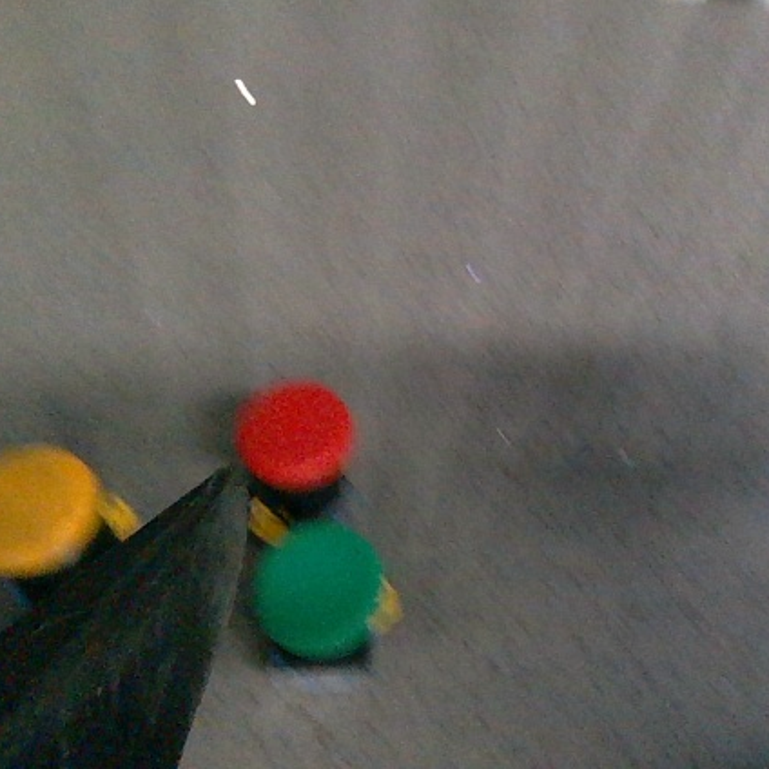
Robot, how far forward along the gripper's pointing direction is the red button at <298, 434> from your fingertips?

119 millimeters.

How far must the jaws travel forward to reach the level of the yellow button at <26, 510>?

77 millimeters.

how far ahead along the gripper direction is the green button at <320, 588>

76 millimeters.

which way to nudge the arm for the green button at <320, 588>, left or right

Left.

